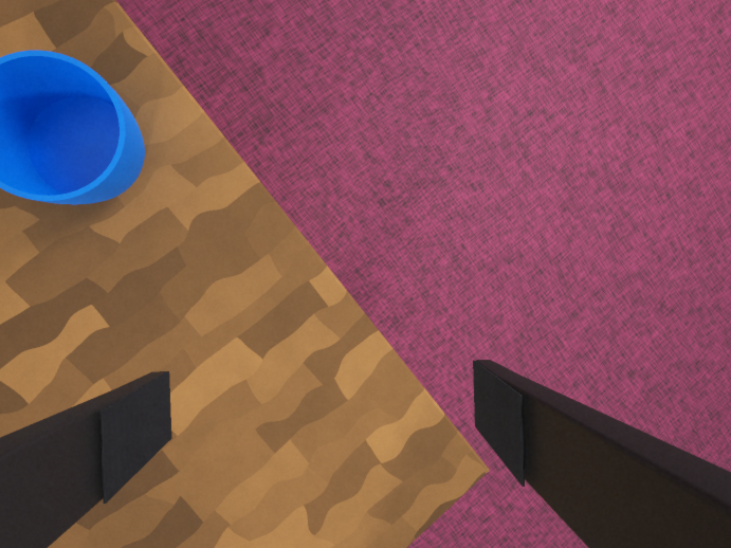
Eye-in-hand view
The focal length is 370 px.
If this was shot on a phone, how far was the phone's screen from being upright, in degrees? 78°
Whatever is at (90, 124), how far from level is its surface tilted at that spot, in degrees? 0°
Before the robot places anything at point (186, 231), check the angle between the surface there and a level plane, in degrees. 0°
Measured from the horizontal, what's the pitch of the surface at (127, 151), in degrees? 89°
